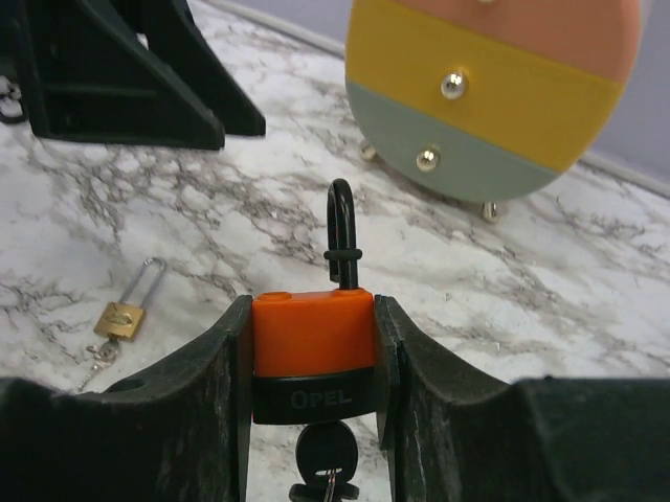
The camera is separated from point <537, 318> by 14.4 inches.
Weighing point <134, 325> against point <264, 397> for camera distance, the nearer is point <264, 397>.
Relative to the camera, point <342, 104> sits at a depth of 21.3 inches.
From the camera's viewpoint, the farther of point <170, 124> and point <284, 433> is point <284, 433>.
The camera sees point <607, 328> at a depth of 14.4 inches.
A straight line from point <170, 124> to point <537, 318> would be 13.1 inches long.
